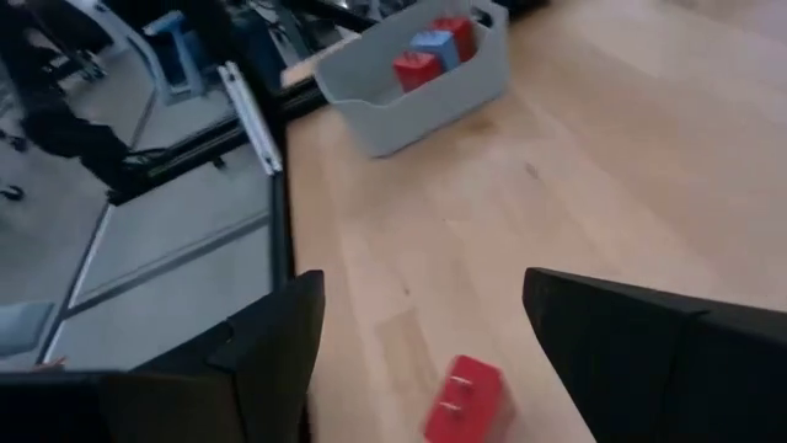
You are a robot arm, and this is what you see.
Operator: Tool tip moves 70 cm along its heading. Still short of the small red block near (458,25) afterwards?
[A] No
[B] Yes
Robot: [A] No
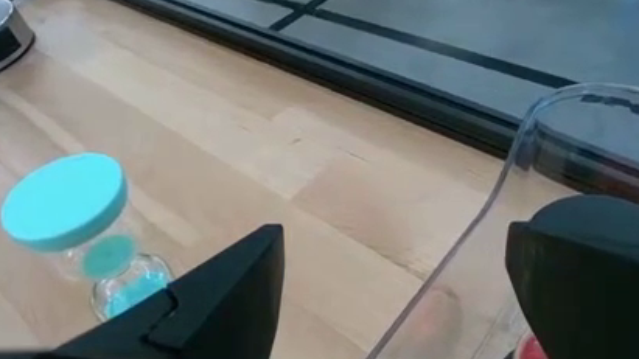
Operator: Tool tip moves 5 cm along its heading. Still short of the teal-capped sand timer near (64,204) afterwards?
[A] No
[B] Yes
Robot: [B] Yes
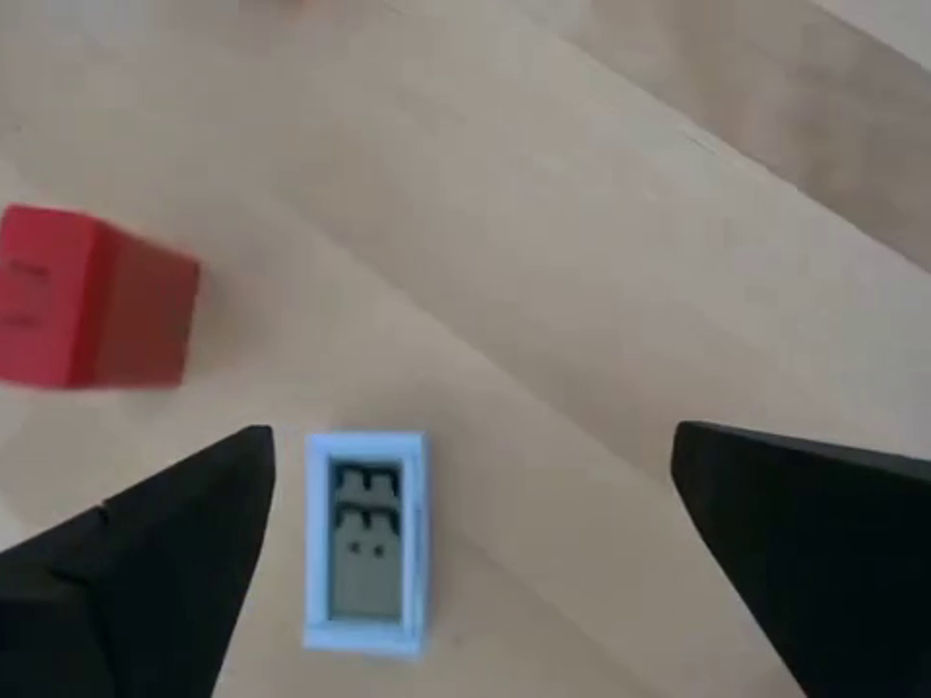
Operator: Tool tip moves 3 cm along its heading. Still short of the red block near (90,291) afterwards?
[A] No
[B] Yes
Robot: [B] Yes
